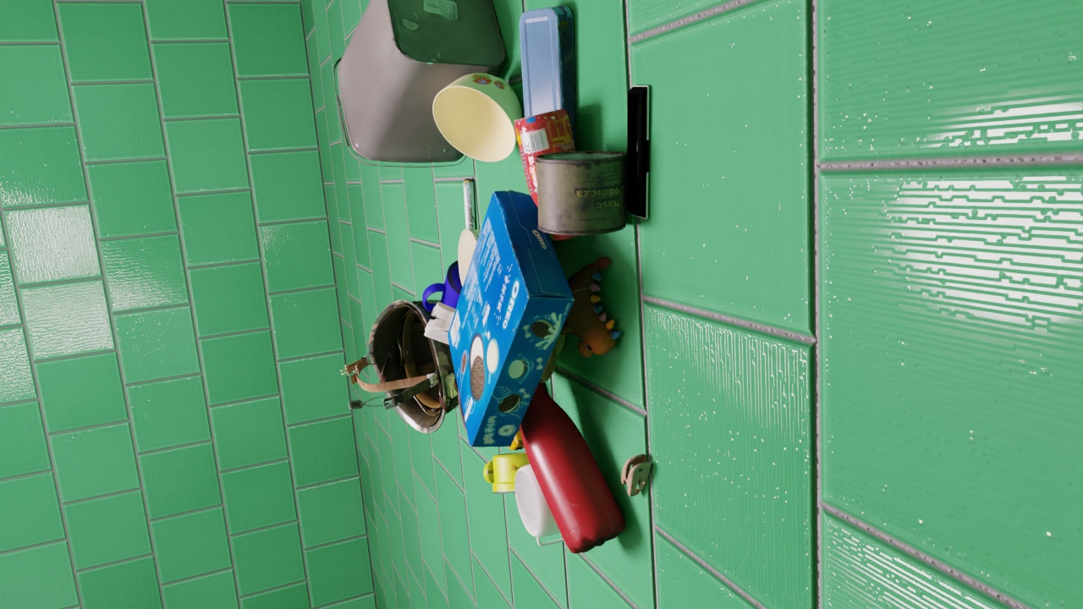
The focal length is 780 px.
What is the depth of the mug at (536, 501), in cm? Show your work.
Edges: (518, 469), (549, 544)
True size across the line of sight ≈ 10.7 cm
Size in the image = √((549 − 518)² + (544 − 469)²) = 81 px
Depth = focal length × true size ÷ size in the image = 780 × 10.7 ÷ 81 = 103.0 cm
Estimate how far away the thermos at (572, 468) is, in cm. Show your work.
Edges: (539, 383), (616, 537)
True size across the line of sight ≈ 20.8 cm
Size in the image = √((616 − 539)² + (537 − 383)²) = 172 px
Depth = focal length × true size ÷ size in the image = 780 × 20.8 ÷ 172 = 94.3 cm
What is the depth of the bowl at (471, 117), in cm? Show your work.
Edges: (432, 114), (521, 114)
True size across the line of sight ≈ 11.6 cm
Size in the image = 521 − 432 = 89 px
Depth = focal length × true size ÷ size in the image = 780 × 11.6 ÷ 89 = 101.7 cm
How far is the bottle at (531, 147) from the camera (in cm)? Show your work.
Edges: (540, 113), (563, 240)
True size across the line of sight ≈ 14.0 cm
Size in the image = √((563 − 540)² + (240 − 113)²) = 129 px
Depth = focal length × true size ÷ size in the image = 780 × 14.0 ÷ 129 = 84.7 cm
